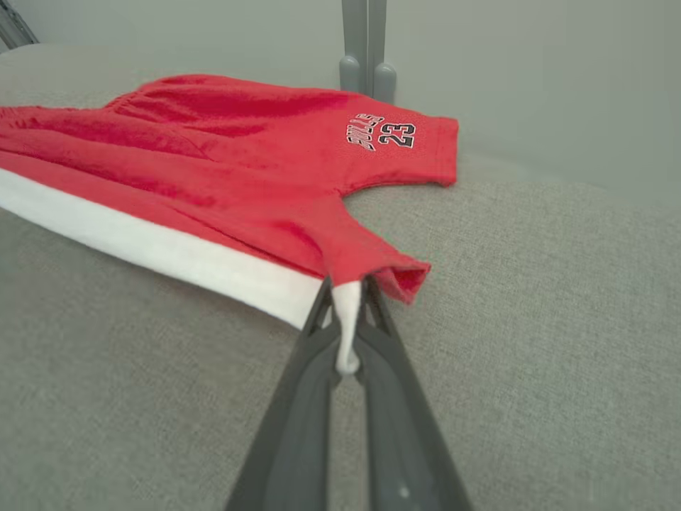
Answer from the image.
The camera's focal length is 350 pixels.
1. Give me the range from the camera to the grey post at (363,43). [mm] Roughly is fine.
Its depth is about 594 mm.
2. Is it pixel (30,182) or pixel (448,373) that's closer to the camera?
The nearer one is pixel (448,373).
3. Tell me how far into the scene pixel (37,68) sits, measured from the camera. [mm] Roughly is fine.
435 mm from the camera.
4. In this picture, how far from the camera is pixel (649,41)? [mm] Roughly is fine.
It's roughly 417 mm from the lens.
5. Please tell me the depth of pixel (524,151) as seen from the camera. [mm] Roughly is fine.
Roughly 616 mm.
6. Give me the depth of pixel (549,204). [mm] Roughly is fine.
284 mm.
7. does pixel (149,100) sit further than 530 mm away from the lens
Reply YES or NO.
NO
